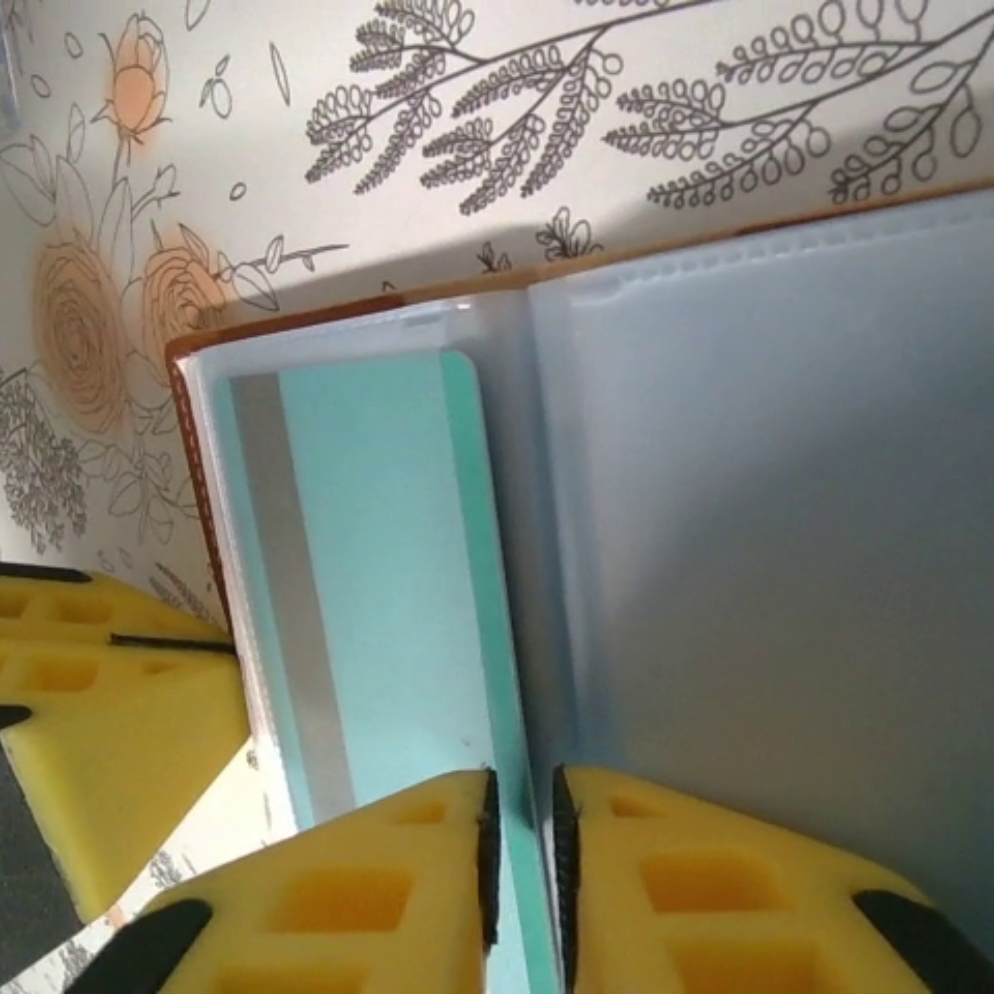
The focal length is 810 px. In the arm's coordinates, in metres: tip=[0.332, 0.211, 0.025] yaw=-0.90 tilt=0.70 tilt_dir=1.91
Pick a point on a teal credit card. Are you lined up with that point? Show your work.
Teal credit card: at (357, 481)
Spot straight below the gripper: (540, 794)
Error right in the picture ≈ -0.029 m
Error up in the picture ≈ 0.034 m
Picture right, in the arm's axes = (cos(yaw), sin(yaw)) = (cos(-0.90), sin(-0.90)) = (0.622, -0.783)
Picture up, in the arm's axes = (-sin(yaw), cos(yaw)) = (0.783, 0.622)
Move = error right × picture right + error up × picture up = -0.029 × (0.622, -0.783) + 0.034 × (0.783, 0.622) = (0.009, 0.044) m
Target = tip + move = (0.332, 0.211) + (0.009, 0.044) = (0.341, 0.255) m
Distance to move = √(0.009² + 0.044²) = 0.045 m
Lined up (within 0.02 m)? 0.045 ≥ 0.02, so no
